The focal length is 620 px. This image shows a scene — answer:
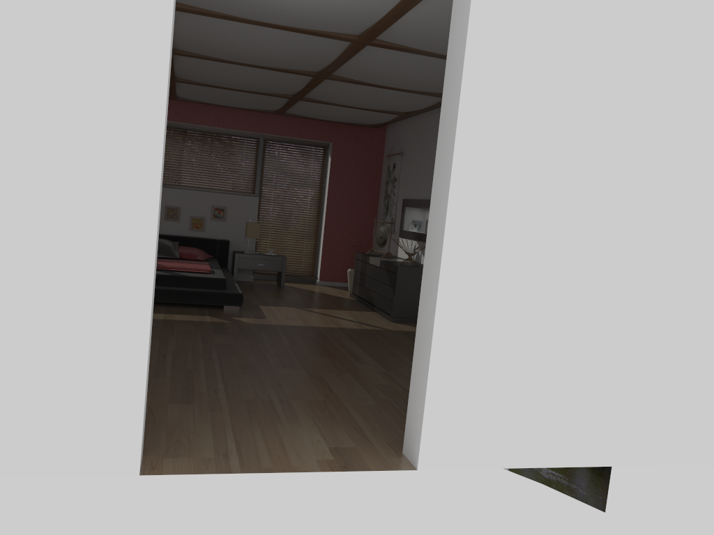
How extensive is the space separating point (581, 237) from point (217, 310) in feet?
13.9

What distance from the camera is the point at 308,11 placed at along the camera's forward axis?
3.78 metres

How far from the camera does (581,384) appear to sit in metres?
3.00

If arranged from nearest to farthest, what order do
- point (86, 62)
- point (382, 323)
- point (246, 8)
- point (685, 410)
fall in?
point (86, 62), point (685, 410), point (246, 8), point (382, 323)

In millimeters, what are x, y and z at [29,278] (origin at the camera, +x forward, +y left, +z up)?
(2298, 1216, -43)

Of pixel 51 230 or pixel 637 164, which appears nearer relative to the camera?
pixel 51 230

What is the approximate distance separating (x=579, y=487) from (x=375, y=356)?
34.1 feet

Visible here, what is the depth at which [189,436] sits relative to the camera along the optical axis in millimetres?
2941

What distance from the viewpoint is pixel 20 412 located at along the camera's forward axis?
2.34m

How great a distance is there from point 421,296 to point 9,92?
1.87 metres

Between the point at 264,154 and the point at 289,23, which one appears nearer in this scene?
the point at 289,23

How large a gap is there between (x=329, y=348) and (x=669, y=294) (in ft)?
8.98

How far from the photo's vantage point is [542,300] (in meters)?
2.89

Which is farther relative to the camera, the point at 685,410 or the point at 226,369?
the point at 226,369

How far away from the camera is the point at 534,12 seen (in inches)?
107

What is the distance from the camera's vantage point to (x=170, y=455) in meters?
2.71

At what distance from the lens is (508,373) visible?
2.89m

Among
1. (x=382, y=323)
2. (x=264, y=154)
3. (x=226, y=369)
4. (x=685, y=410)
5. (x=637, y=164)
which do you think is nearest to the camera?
(x=637, y=164)

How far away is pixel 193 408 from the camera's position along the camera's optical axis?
3332 mm

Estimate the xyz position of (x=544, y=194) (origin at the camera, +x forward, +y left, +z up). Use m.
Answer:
(2.83, -0.86, 0.33)

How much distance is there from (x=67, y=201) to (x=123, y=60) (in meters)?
0.56

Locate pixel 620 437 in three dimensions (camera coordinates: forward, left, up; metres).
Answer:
(3.10, -1.32, -0.86)

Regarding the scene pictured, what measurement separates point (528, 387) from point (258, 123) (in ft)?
22.0
